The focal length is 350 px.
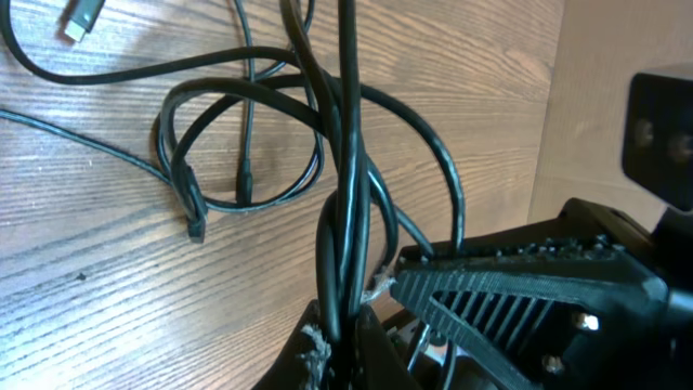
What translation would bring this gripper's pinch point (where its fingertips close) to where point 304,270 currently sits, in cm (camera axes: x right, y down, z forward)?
(-4.0, 3.8, 24.4)

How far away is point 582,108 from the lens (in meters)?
0.707

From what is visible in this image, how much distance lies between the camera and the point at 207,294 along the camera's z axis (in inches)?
10.62

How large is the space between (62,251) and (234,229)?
10.7 cm

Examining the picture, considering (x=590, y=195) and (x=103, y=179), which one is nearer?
(x=103, y=179)

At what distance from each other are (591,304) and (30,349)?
277mm

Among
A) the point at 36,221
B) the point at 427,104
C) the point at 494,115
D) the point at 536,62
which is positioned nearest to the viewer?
the point at 36,221

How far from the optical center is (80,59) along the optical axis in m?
0.187

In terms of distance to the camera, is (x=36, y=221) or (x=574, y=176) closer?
(x=36, y=221)

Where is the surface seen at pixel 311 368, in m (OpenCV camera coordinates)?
(-0.006, 0.030, 0.060)

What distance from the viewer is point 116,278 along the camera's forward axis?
222 mm

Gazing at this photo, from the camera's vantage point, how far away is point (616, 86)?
662mm

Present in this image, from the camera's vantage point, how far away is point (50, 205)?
19.1 cm

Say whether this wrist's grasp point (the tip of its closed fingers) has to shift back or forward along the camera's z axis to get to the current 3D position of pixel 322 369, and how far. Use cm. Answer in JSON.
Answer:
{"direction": "back", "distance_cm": 3.3}

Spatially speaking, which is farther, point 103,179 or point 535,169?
point 535,169

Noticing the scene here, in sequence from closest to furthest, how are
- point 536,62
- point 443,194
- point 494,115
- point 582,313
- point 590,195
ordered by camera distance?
point 582,313 → point 443,194 → point 494,115 → point 536,62 → point 590,195

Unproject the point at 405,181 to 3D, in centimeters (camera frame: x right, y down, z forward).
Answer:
(7.0, -1.7, 42.7)

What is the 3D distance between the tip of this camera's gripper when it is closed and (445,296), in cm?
5.1

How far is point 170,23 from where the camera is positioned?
0.702ft

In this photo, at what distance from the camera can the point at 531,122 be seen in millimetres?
697

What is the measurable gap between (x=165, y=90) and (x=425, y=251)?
7.48 inches

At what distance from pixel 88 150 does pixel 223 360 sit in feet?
0.637

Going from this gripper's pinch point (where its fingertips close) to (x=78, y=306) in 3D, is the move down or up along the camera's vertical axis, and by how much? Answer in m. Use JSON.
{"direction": "down", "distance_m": 0.033}

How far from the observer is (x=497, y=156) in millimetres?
612

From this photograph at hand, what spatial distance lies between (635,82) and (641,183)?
3.7 centimetres

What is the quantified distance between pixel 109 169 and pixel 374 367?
0.696 feet

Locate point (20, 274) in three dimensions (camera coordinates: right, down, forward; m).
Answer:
(-0.177, 0.043, 0.188)
